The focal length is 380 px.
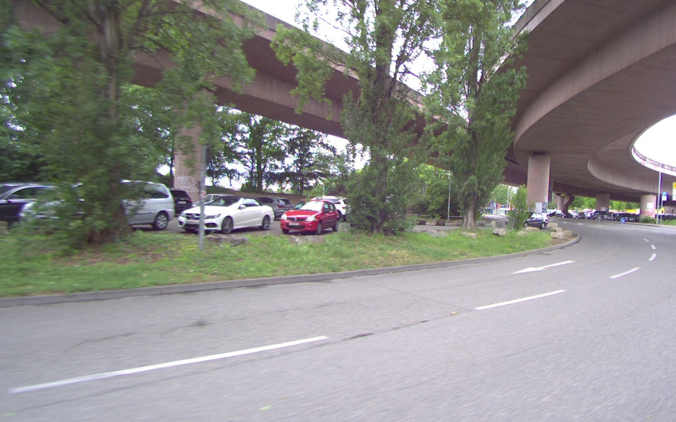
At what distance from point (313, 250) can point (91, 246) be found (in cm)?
535

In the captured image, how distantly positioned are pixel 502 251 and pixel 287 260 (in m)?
8.40

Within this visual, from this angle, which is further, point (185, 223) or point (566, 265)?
point (185, 223)

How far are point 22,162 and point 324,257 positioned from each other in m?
29.8

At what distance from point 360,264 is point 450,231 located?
8.72 meters

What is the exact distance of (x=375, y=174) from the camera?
13526mm

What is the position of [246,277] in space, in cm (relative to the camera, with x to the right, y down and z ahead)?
(-191, 134, 801)

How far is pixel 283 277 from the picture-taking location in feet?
27.7

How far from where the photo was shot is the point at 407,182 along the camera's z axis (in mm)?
14046

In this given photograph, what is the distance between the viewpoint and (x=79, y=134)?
822 cm

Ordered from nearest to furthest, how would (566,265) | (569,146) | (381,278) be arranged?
(381,278), (566,265), (569,146)

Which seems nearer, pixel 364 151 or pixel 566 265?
pixel 566 265

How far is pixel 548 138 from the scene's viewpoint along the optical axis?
33922 mm

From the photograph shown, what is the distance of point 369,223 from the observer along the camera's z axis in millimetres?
14444

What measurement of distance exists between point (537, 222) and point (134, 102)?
32472 millimetres

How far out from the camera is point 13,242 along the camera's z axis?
795cm

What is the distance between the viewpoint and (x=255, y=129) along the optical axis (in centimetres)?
3769

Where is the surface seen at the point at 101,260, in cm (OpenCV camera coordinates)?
(-488, 99, 798)

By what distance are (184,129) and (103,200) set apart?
2652 mm

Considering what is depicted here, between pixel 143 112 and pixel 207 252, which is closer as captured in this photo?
pixel 143 112

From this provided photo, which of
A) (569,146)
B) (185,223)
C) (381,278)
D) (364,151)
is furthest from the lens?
(569,146)

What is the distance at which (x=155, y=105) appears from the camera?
860cm

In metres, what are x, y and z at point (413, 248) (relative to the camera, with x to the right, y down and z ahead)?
(2.50, 1.19, 12.34)
